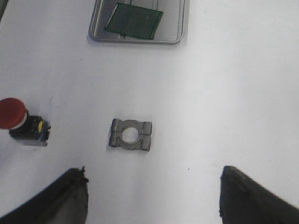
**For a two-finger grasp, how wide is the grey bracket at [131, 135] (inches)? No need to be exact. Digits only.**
2

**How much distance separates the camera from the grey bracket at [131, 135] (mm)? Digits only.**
360

